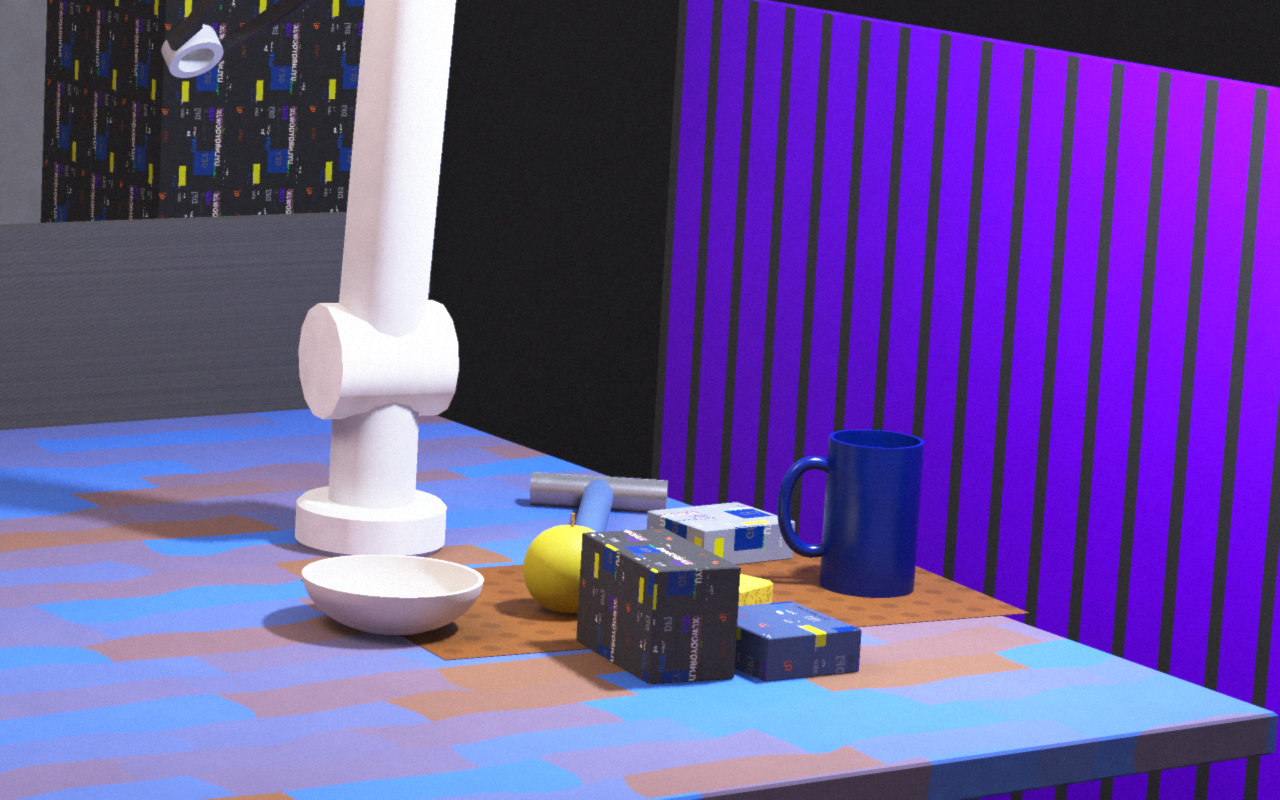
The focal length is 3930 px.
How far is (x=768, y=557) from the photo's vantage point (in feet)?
9.922

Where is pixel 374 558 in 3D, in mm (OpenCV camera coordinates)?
(-190, 113, 2810)

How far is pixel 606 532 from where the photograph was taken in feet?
8.970

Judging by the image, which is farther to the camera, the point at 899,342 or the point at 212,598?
the point at 899,342

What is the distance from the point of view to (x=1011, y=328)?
333.2 cm

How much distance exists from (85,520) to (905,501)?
0.636m

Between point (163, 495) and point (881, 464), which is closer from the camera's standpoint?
point (881, 464)

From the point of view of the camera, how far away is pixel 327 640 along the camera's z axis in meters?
2.710

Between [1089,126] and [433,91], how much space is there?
0.619 m

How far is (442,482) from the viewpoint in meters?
3.248

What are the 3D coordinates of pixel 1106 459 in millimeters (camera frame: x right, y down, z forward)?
(385, 49, 3242)

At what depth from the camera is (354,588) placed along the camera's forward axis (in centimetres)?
279.7

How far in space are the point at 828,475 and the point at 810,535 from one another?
2.124 ft

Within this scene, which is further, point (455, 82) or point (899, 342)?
point (455, 82)

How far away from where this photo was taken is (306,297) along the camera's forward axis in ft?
11.495

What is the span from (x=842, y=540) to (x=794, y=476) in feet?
0.196

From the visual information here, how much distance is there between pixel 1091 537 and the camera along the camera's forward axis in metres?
3.263
